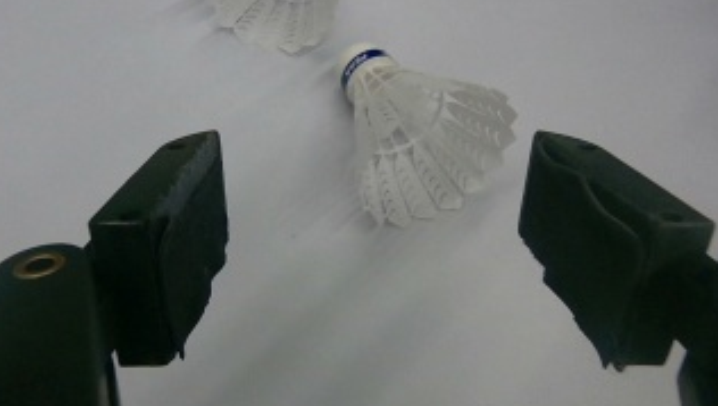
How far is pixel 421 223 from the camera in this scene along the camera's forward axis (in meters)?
0.20

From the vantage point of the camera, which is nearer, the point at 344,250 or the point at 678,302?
the point at 678,302

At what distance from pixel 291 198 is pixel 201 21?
10.8cm

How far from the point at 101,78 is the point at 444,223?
0.17 m

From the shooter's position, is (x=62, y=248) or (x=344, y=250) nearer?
(x=62, y=248)

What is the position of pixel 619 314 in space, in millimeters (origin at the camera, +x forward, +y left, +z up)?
(83, -43, -18)

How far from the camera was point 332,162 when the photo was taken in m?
0.21

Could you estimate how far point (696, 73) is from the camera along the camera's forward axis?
0.879 feet

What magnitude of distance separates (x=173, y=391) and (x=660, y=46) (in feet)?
0.97

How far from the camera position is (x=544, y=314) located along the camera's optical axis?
194 millimetres

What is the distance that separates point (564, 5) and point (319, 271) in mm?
213

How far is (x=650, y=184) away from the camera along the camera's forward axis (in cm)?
8.6

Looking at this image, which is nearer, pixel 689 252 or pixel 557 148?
pixel 689 252

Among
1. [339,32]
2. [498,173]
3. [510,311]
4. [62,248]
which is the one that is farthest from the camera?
[339,32]

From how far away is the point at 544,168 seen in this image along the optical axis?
9.7cm

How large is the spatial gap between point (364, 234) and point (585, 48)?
0.17 meters

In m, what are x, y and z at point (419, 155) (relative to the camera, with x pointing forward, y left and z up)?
(0.213, -0.026, 0.021)

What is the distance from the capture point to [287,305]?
182mm

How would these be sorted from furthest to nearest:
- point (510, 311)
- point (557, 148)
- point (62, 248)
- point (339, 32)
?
1. point (339, 32)
2. point (510, 311)
3. point (557, 148)
4. point (62, 248)

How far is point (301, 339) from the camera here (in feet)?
0.58

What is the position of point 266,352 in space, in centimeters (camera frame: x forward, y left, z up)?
(17.3, 3.2, -5.2)

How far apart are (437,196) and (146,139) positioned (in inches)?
4.93

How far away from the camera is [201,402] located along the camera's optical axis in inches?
6.42
